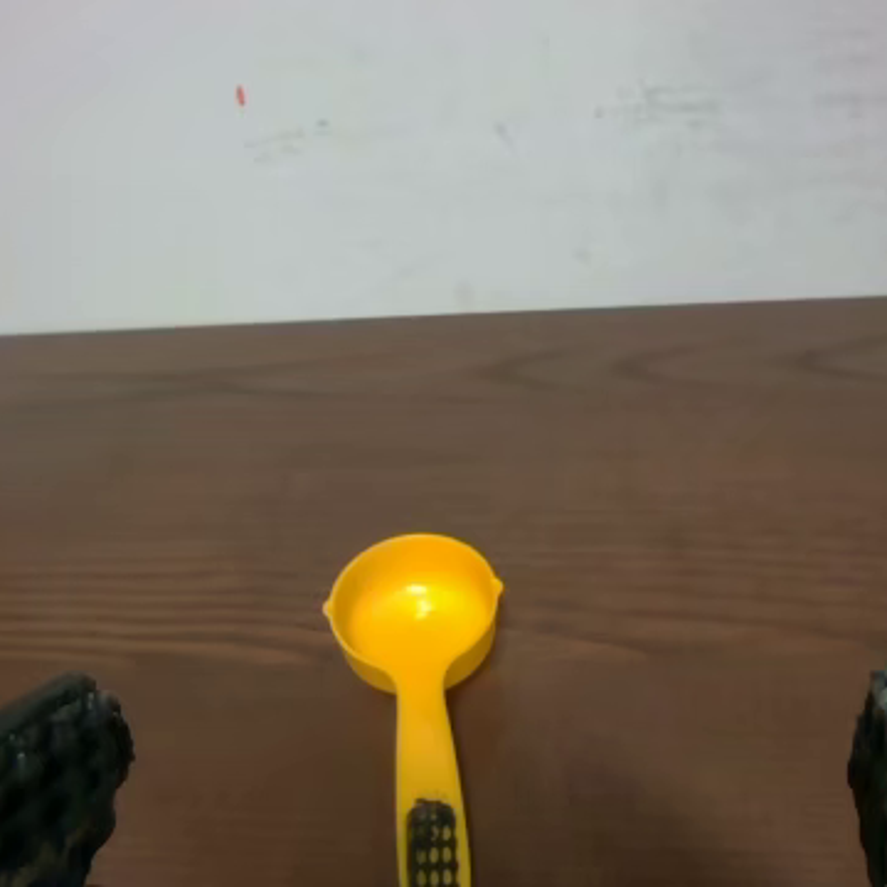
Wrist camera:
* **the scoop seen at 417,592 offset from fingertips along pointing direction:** 20.0 centimetres
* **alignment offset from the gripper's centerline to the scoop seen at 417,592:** left 3.3 centimetres / down 12.9 centimetres
